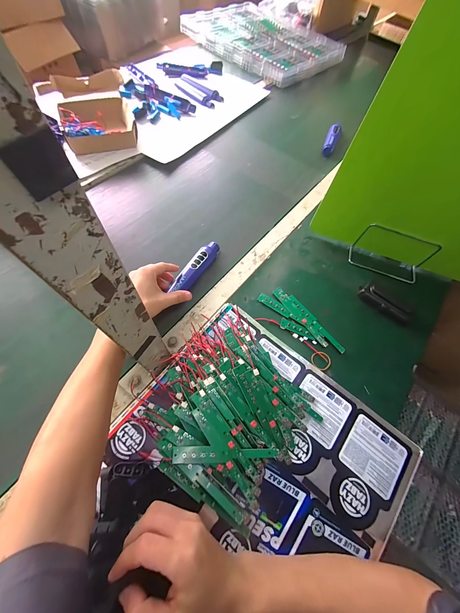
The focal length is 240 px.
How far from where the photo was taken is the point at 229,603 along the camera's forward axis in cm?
21.9

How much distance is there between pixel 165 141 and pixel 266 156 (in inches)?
11.68

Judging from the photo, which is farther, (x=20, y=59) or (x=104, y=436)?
(x=20, y=59)

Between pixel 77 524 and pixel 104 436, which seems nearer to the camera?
pixel 77 524

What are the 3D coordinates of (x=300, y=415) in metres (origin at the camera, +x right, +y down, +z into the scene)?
(0.104, 0.161, 0.348)

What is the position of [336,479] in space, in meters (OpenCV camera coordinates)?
(0.150, 0.244, 0.332)

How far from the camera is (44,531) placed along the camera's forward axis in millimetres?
183

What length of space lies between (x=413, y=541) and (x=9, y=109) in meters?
0.965

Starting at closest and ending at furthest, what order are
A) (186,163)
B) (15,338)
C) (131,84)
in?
(15,338), (186,163), (131,84)

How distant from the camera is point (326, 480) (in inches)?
12.98

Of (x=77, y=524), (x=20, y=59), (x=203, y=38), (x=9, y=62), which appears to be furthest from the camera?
(x=20, y=59)

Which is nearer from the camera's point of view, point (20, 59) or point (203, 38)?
point (203, 38)

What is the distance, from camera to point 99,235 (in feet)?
0.419

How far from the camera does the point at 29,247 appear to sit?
0.102 m

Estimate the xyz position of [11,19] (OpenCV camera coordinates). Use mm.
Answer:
(-1145, -1503, 1230)

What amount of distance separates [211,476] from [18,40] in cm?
224.7

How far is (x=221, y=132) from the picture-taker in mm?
726

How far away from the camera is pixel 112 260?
0.483 ft

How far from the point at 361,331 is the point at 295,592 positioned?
0.367 metres

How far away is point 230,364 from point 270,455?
0.130 meters

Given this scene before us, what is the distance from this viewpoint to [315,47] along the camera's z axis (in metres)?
1.048

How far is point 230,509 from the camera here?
29.7cm

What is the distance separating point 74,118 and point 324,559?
934 millimetres
